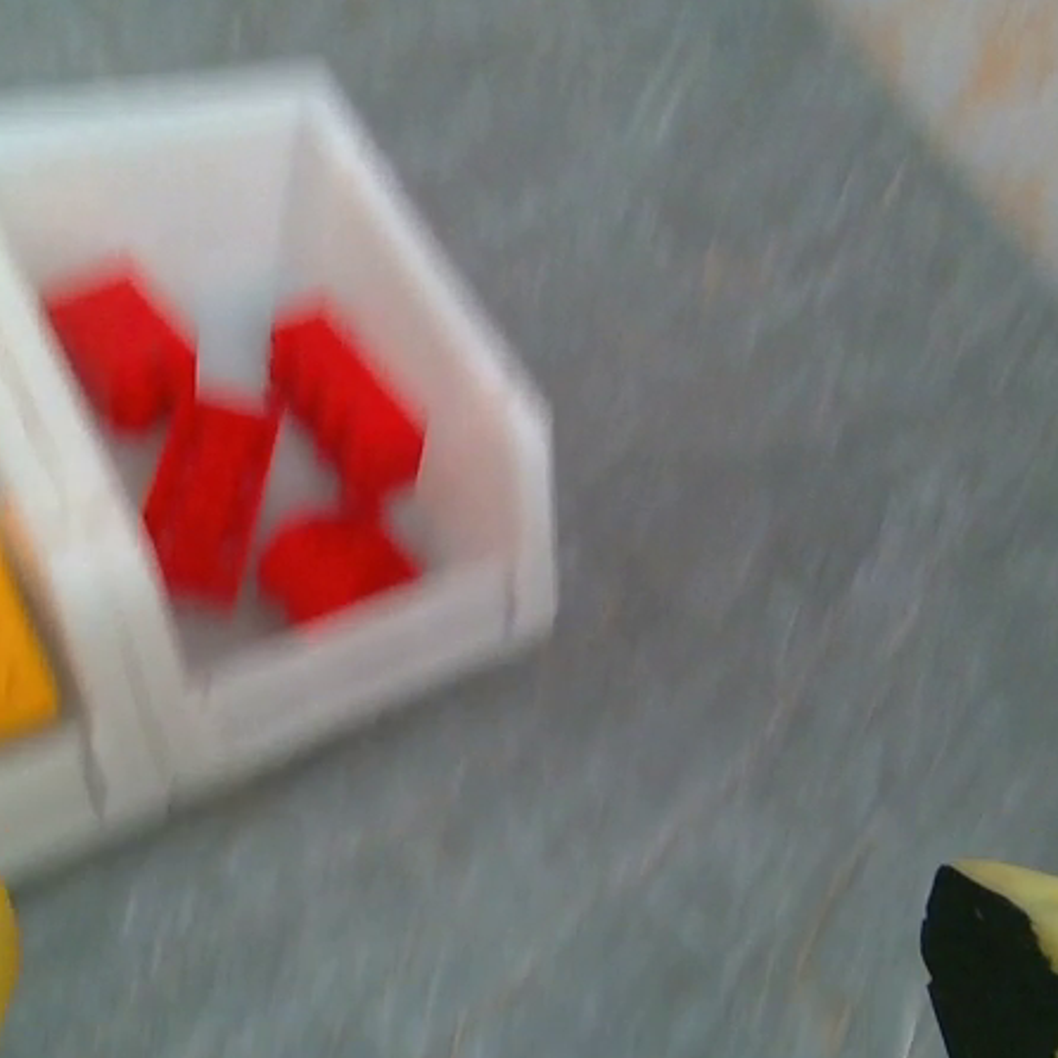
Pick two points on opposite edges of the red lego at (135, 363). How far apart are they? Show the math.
True size ~ 4.7 cm
Opposite edges: (82, 279), (166, 411)
Size in pixels = sqrt((166 - 82)**2 + (411 - 279)**2) = 156 px
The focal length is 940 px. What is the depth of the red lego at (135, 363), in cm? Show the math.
Distance = focal length * true size / size in pixels = 940 * 4.7 / 156 = 28.3 cm
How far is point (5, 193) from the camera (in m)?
0.258
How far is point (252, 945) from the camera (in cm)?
24.9
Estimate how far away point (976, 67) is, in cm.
53.9
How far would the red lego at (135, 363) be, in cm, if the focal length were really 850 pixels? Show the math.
Distance = focal length * true size / size in pixels = 850 * 4.7 / 156 = 25.6 cm
